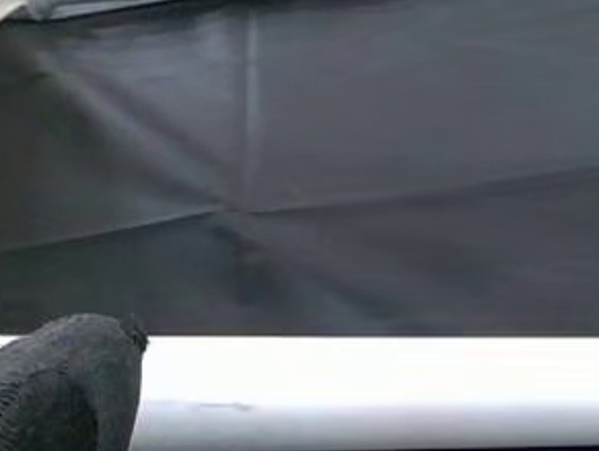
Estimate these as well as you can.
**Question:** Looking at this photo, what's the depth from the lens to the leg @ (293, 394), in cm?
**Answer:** about 19.3 cm

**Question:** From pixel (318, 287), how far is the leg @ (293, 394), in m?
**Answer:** about 0.080 m

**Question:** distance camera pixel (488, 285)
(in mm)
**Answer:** about 262 mm

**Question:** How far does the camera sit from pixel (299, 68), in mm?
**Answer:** about 468 mm

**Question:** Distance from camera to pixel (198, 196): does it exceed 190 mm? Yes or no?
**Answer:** yes

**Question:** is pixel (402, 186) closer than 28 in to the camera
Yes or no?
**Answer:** yes

